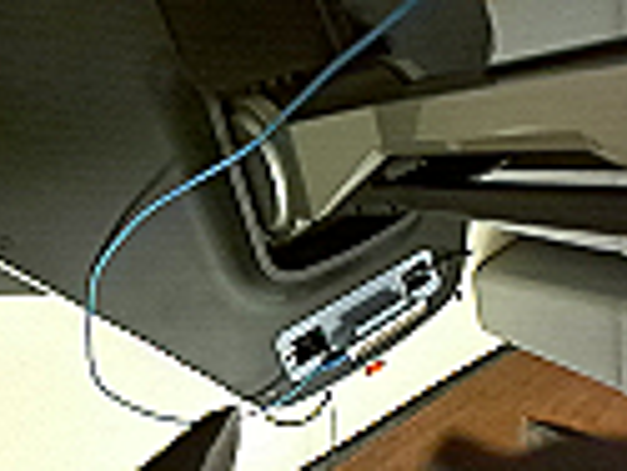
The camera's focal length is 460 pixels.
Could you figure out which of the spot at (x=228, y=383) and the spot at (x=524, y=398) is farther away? The spot at (x=524, y=398)
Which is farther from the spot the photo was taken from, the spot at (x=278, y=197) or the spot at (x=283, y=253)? The spot at (x=283, y=253)
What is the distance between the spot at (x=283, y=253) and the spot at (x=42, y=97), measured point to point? Approx. 23.6 centimeters
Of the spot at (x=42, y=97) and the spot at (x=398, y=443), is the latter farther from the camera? Yes
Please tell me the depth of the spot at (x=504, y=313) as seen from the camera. Approx. 110.2 centimeters
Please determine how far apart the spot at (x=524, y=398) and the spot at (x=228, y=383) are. Approx. 109.1 centimeters
